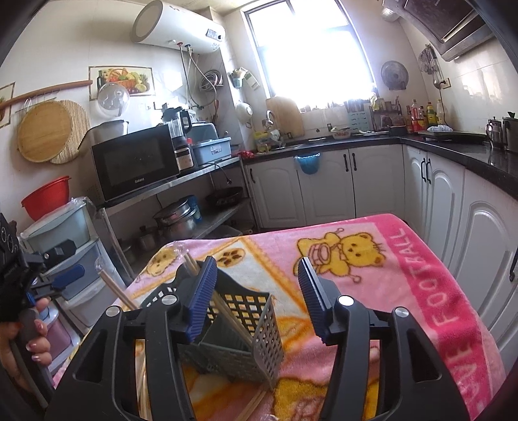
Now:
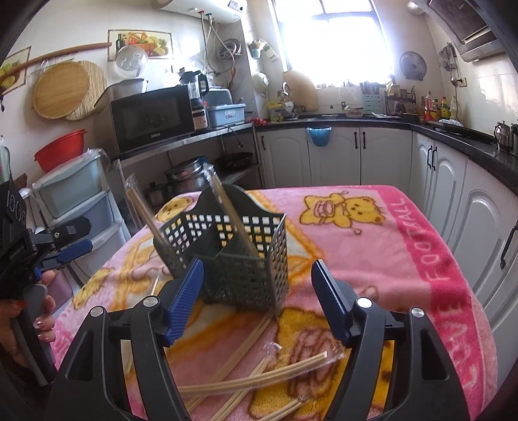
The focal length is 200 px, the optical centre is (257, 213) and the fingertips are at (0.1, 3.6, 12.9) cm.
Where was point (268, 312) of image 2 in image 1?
[263, 385]
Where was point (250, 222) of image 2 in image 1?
[234, 300]
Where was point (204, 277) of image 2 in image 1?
[192, 353]
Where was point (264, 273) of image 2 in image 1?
[252, 361]
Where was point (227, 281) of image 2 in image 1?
[215, 361]
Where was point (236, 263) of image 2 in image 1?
[220, 352]
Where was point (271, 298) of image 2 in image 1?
[263, 376]
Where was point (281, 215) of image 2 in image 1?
[267, 293]
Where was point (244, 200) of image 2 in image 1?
[224, 279]
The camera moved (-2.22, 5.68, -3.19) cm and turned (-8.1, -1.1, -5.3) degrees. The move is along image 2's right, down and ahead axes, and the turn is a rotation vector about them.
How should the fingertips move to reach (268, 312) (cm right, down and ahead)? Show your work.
In image 1: (263, 385)
Lens distortion: too large to triangulate
Depth ≈ 23.8 cm
Right of the camera ≈ 1.5 cm
Down from the camera ≈ 13.0 cm
Offset = (right, down, depth) − fingertips = (1.5, 13.0, 23.8) − (0.1, 3.6, 12.9) = (1.4, 9.4, 10.9) cm
Between the fingers? no
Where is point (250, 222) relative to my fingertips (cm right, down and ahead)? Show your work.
In image 1: (234, 300)
Lens distortion: too large to triangulate
Depth ≈ 26.5 cm
Right of the camera = (x − centre x) × depth / focal length = (250 − 257) × 26.5 / 200 = -0.9 cm
Down from the camera = (y − centre y) × depth / focal length = (222 − 213) × 26.5 / 200 = 1.2 cm
Offset = (right, down, depth) − fingertips = (-0.9, 1.2, 26.5) − (0.1, 3.6, 12.9) = (-1.0, -2.4, 13.6) cm
Between the fingers? no
